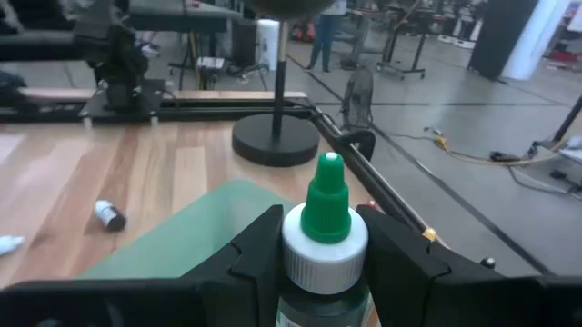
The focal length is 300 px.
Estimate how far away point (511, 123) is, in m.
3.114
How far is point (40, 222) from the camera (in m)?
0.318
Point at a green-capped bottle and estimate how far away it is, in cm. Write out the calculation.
Position in the image: (325, 237)
Endpoints: (283, 239), (366, 239)
Size in pixels = 366 - 283 = 83 px
Real size ≈ 2.5 cm
Depth = focal length · real size / size in pixels = 300 · 2.5 / 83 = 9.0 cm
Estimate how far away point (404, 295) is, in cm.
7.0
